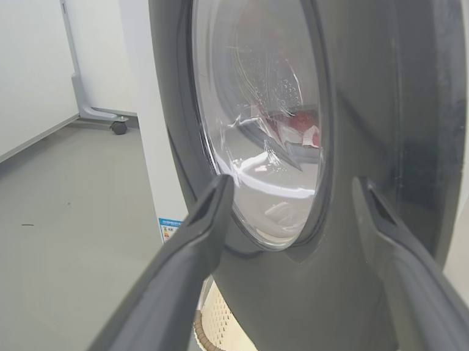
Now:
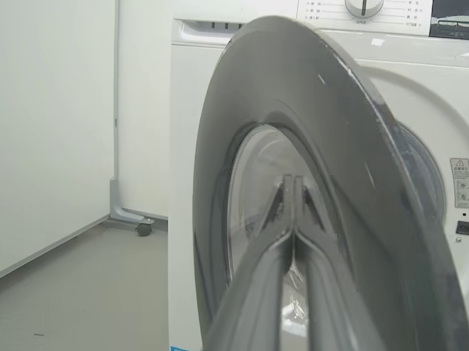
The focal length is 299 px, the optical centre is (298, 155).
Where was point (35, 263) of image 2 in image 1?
[10, 165]
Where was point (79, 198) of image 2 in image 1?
[40, 96]
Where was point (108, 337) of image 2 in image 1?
[97, 222]
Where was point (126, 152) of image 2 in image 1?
[82, 44]
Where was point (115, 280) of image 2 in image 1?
[96, 175]
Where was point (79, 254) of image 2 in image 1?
[55, 154]
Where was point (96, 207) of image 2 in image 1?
[62, 106]
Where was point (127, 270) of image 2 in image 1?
[107, 166]
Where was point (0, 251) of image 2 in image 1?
out of view
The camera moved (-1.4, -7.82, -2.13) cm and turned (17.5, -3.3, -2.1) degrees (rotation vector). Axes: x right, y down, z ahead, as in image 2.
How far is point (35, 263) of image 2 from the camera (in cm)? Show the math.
Same point in image 1: (10, 165)
Lens distortion: too large to triangulate
Estimated depth ≈ 98.3 cm
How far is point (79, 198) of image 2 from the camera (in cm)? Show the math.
Same point in image 1: (40, 96)
Lens distortion: too large to triangulate
Estimated depth ≈ 106.4 cm
